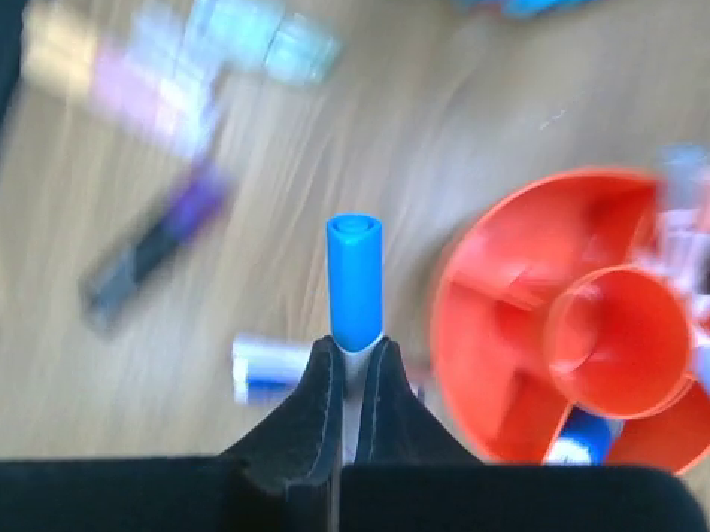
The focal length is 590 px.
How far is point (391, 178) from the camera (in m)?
0.35
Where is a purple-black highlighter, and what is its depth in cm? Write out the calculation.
Location: (197, 200)
Edges: (88, 312), (218, 174)
Size in pixels = sqrt((218 - 88)^2 + (312 - 174)^2) = 190 px
Real size: about 10.9 cm
Depth = focal length * real size / size in pixels = 590 * 10.9 / 190 = 33.8 cm
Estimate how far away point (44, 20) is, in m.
0.34
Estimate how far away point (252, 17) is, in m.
0.34
